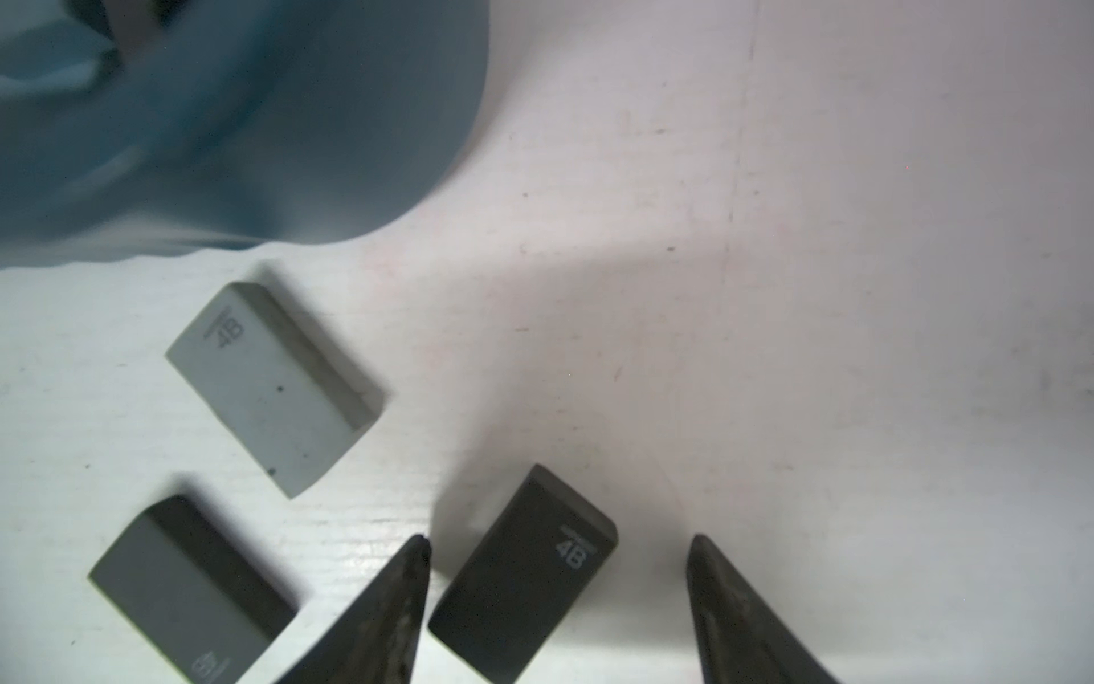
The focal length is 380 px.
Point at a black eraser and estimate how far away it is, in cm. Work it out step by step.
Pixel: (545, 547)
Opposite edges: (478, 545), (567, 611)
Size in pixels = sqrt((567 - 478)^2 + (611 - 545)^2) = 111 px
Physical size: about 2.6 cm
Distance from the camera = focal length * physical size / size in pixels = 380 * 2.6 / 111 = 8.9 cm
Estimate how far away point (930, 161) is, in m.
0.086
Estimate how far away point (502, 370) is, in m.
0.095
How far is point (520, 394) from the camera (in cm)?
9.5
